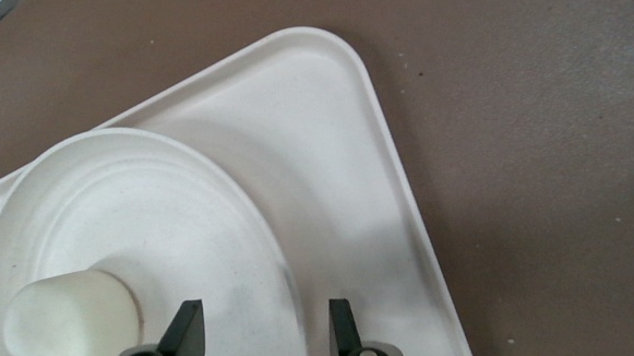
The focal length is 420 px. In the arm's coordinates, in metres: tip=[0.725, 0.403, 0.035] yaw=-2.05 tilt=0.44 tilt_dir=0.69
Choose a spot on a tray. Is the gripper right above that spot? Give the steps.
Tray: at (334, 143)
Where the gripper would land: (287, 306)
Offset right in the picture ≈ 0.021 m
Offset up in the picture ≈ 0.071 m
Picture right, in the arm's axes = (cos(yaw), sin(yaw)) = (cos(-2.05), sin(-2.05)) = (-0.461, -0.887)
Picture up, in the arm's axes = (-sin(yaw), cos(yaw)) = (0.887, -0.461)
Move = offset right × picture right + offset up × picture up = 0.021 × (-0.461, -0.887) + 0.071 × (0.887, -0.461) = (0.053, -0.051) m
New position = tip + move = (0.725, 0.403) + (0.053, -0.051) = (0.778, 0.352) m
Distance to move = √(0.053² + (-0.051)²) = 0.074 m
Lined up (within 0.02 m)? 0.074 ≥ 0.02, so no
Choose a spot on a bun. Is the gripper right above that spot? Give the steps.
Bun: at (72, 323)
Where the gripper would land: (287, 306)
Offset right in the picture ≈ -0.087 m
Offset up in the picture ≈ -0.007 m
Picture right, in the arm's axes = (cos(yaw), sin(yaw)) = (cos(-2.05), sin(-2.05)) = (-0.461, -0.887)
Picture up, in the arm's axes = (-sin(yaw), cos(yaw)) = (0.887, -0.461)
Move = offset right × picture right + offset up × picture up = -0.087 × (-0.461, -0.887) + (-0.007) × (0.887, -0.461) = (0.034, 0.080) m
New position = tip + move = (0.725, 0.403) + (0.034, 0.080) = (0.759, 0.483) m
Distance to move = √(0.034² + 0.080²) = 0.087 m
Lined up (within 0.02 m)? 0.087 ≥ 0.02, so no
